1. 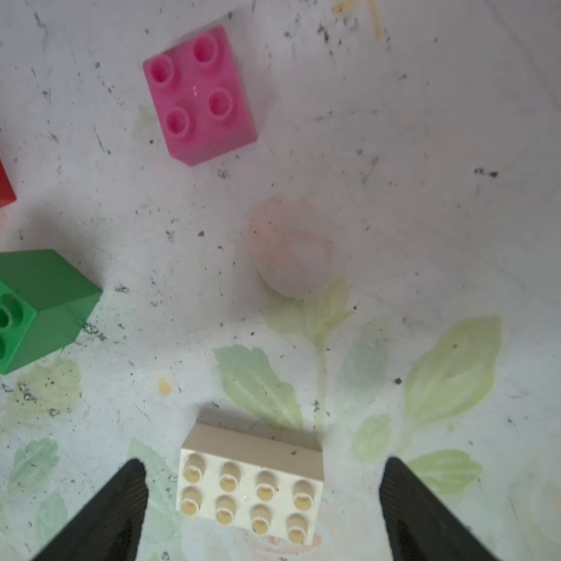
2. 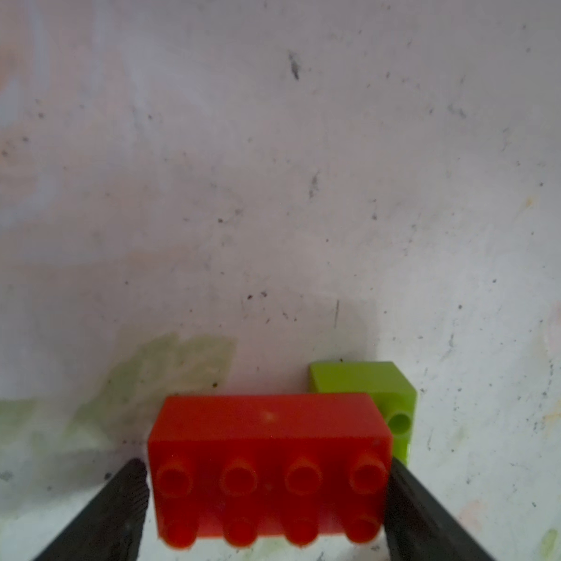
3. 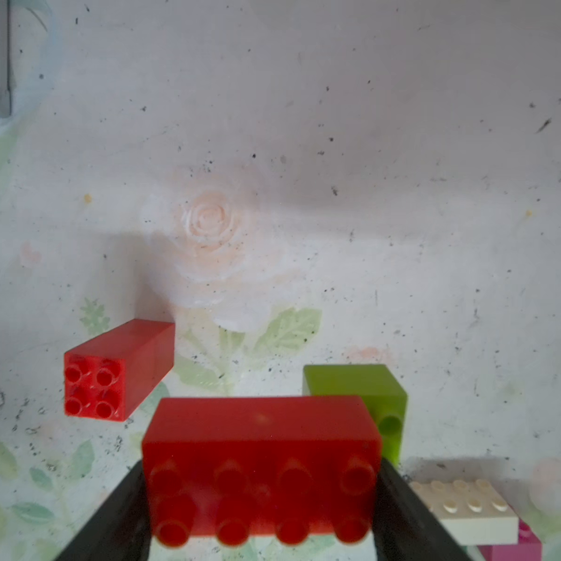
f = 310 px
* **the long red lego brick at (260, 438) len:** 62mm
